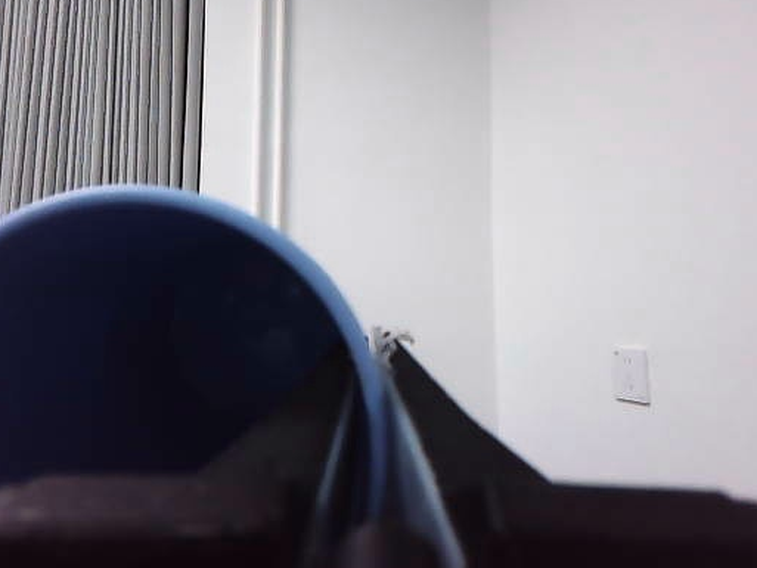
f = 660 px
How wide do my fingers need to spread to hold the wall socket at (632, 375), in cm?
7.4 cm

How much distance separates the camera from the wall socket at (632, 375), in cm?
123.3 cm

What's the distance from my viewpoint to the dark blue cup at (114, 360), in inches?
6.5 in

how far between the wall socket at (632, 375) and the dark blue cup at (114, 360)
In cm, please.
122.3 cm

